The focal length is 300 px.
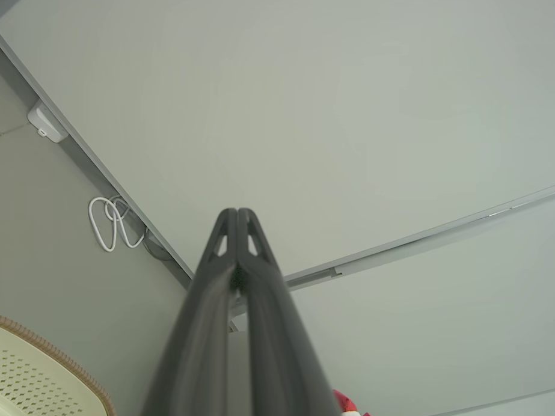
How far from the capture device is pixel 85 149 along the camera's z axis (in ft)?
2.259

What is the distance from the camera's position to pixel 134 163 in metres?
0.723

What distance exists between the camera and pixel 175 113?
25.98 inches

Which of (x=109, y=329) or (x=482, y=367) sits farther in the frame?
(x=482, y=367)

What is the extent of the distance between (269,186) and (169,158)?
0.873ft

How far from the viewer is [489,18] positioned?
0.591 metres

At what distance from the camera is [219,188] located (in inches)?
30.56

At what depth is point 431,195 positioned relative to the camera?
82.2cm

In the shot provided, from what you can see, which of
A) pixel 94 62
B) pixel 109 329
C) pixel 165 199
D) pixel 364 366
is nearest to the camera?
pixel 94 62

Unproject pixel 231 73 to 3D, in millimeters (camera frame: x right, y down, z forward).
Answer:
(-99, -293, 620)

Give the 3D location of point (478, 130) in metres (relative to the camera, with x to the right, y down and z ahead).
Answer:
(0.469, -0.183, 0.723)

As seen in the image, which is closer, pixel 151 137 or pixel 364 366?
pixel 151 137

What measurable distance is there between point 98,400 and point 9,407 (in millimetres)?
136

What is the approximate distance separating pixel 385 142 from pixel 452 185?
8.99 inches

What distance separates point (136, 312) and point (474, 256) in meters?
0.989

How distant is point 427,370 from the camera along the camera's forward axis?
1292mm

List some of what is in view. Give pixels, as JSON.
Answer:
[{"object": "clothing", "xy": [347, 407]}]

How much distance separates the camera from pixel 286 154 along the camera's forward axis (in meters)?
0.734
